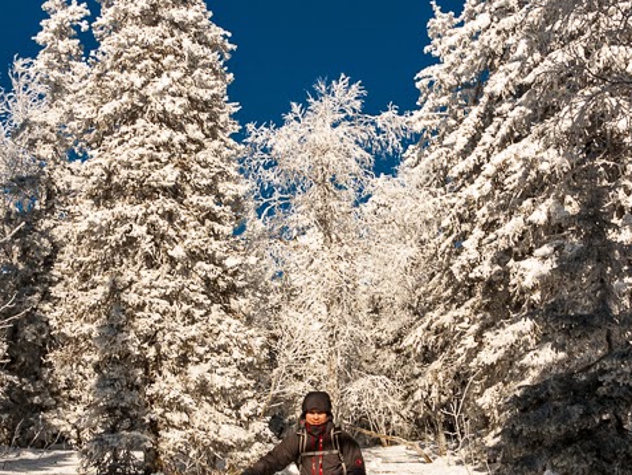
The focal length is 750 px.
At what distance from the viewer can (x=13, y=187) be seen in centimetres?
2738

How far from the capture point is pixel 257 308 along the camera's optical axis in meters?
25.7

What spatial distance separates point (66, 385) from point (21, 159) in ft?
31.7

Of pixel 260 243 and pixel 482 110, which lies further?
pixel 260 243

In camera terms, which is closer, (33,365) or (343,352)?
(343,352)

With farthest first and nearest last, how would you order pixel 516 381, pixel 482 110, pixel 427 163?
pixel 427 163
pixel 482 110
pixel 516 381

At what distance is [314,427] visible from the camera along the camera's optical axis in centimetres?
691

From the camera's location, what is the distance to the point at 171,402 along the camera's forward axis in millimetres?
18487

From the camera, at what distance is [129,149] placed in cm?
1938

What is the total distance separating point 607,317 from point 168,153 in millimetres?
13923

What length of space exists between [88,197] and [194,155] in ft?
10.0

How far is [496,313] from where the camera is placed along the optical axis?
1877 cm

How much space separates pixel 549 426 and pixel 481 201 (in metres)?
11.6

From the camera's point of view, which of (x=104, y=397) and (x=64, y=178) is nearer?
(x=104, y=397)

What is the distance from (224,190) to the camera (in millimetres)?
21308

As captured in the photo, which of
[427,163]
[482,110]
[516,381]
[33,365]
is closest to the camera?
[516,381]

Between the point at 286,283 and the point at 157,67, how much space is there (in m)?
9.04

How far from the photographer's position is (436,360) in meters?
22.3

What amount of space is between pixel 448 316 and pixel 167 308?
25.1ft

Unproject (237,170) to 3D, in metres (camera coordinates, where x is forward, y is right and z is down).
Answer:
(24.99, -2.62, -2.22)

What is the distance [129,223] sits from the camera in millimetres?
19013

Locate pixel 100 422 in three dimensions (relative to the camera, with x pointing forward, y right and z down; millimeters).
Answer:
(18030, -5280, 4521)

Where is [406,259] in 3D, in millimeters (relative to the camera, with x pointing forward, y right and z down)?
(25030, 3022, 747)
